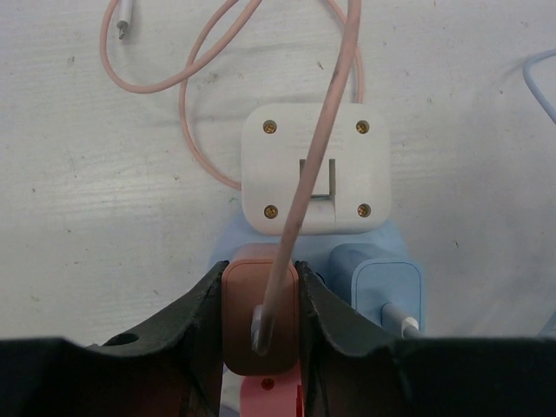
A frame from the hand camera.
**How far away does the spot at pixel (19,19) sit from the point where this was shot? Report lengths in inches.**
6.9in

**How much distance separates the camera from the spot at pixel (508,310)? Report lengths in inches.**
7.9in

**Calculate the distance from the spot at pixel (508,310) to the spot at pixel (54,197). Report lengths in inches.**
10.5in

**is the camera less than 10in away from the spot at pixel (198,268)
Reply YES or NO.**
YES

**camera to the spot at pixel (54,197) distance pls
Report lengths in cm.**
18.0cm

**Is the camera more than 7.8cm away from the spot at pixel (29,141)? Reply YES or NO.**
YES

